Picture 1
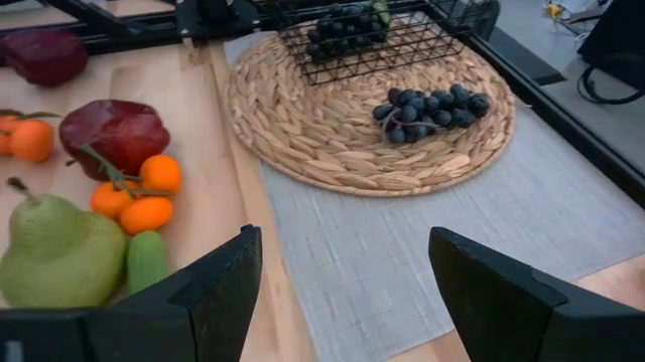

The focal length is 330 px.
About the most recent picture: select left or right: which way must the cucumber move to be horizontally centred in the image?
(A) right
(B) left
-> A
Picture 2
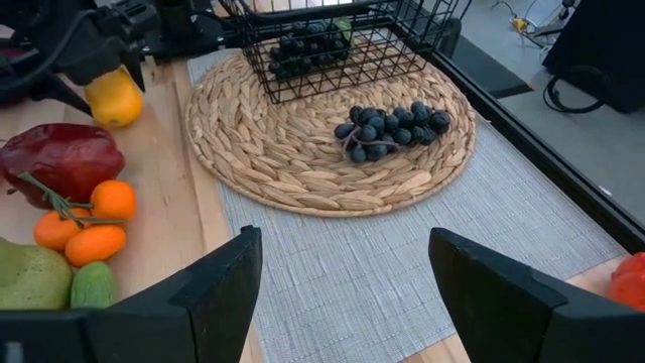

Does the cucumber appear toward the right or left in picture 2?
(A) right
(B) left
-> B
